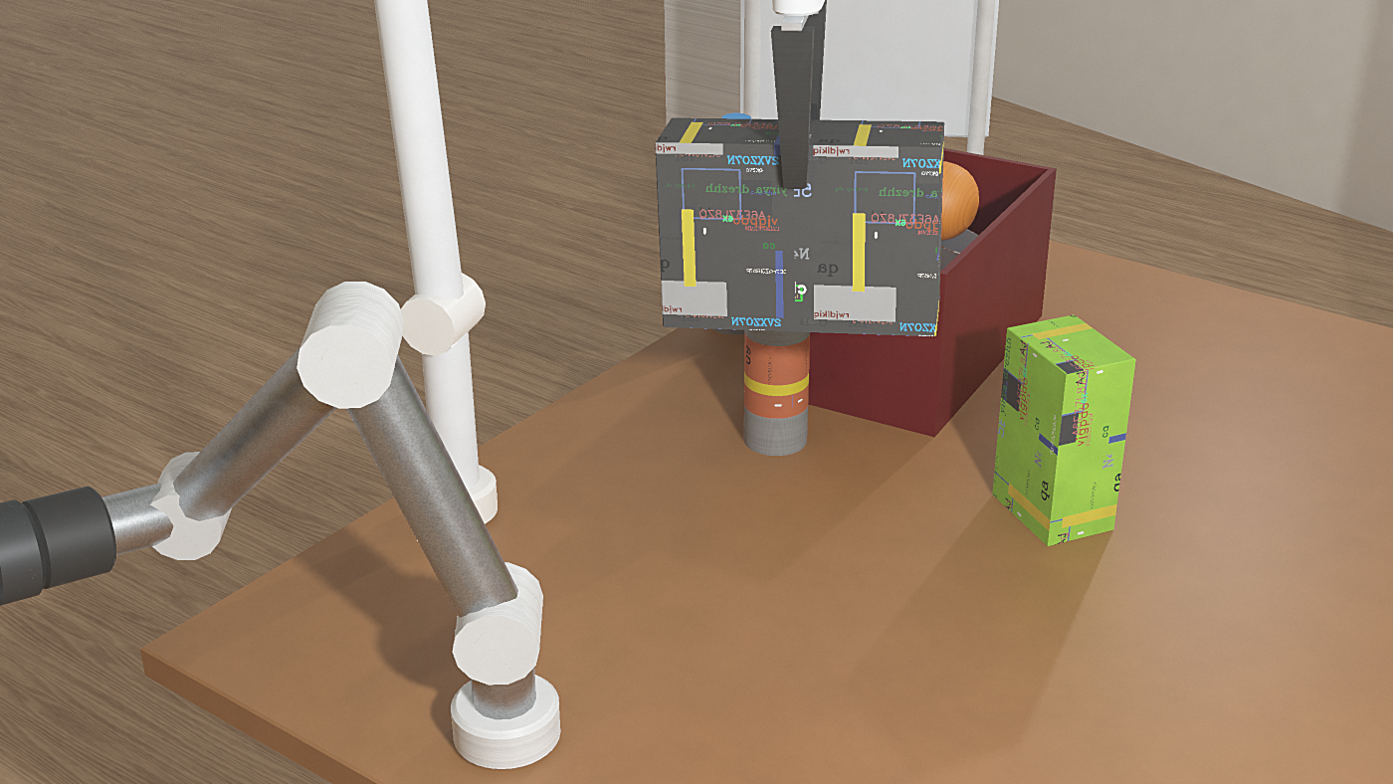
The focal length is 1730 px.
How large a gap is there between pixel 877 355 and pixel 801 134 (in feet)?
1.522

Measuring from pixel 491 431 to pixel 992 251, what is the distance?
5.434ft

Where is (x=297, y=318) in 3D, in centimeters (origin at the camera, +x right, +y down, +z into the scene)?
(-83.0, -15.2, 358.7)

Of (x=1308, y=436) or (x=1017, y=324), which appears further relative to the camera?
(x=1017, y=324)

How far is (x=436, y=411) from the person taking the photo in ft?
4.788

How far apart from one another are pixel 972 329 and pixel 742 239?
0.473m

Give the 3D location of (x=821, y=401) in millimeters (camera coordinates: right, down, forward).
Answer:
(122, 9, 1691)

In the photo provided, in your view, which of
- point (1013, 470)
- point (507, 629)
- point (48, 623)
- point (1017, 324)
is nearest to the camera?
point (507, 629)

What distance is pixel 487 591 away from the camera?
117.5 cm

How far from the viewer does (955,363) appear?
164.6 centimetres

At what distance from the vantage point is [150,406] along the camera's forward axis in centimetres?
326.0

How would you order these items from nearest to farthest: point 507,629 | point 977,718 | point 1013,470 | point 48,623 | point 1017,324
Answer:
point 507,629 → point 977,718 → point 1013,470 → point 1017,324 → point 48,623

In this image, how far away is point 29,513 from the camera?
1.242 m

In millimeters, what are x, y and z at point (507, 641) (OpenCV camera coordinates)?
(-129, 170, 1181)

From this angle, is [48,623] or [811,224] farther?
[48,623]

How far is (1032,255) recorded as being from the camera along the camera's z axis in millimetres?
1786

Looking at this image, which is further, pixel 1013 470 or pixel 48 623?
pixel 48 623

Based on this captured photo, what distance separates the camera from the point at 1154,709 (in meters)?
1.285

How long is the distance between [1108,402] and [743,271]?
1.177ft

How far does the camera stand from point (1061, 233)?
3.955 metres

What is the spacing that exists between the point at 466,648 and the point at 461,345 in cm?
33.4

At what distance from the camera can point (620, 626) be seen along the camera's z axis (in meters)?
1.381

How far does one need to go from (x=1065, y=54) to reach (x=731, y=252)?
350.6 centimetres
